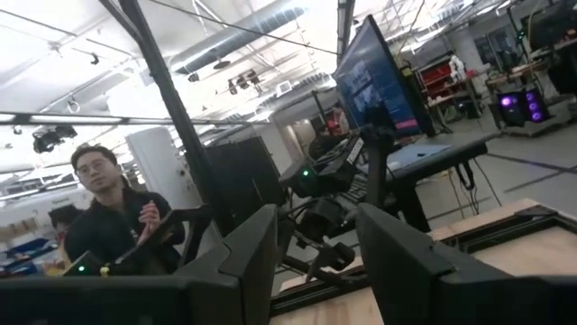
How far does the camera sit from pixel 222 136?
16.021 ft

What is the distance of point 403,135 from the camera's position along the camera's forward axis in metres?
1.103

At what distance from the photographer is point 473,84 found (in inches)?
188.83

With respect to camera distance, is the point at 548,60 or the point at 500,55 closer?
the point at 548,60

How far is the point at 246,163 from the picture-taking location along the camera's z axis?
4.838 m

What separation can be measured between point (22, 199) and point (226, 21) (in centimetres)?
334.5

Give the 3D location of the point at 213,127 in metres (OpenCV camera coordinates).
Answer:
(-1.264, -0.602, 4.863)

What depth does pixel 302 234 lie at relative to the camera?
55.7 cm

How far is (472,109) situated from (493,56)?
85.8cm

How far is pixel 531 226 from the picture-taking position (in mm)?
665

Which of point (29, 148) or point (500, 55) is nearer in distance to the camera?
point (29, 148)

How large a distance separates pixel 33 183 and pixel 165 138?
5.631ft

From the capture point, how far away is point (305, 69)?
4.707 m

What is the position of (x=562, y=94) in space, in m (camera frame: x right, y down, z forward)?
(3.574, -0.914, 3.815)

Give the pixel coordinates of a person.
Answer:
(113, 217)

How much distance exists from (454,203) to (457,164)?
2.163m

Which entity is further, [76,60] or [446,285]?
[76,60]

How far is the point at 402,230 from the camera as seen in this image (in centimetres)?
8.1
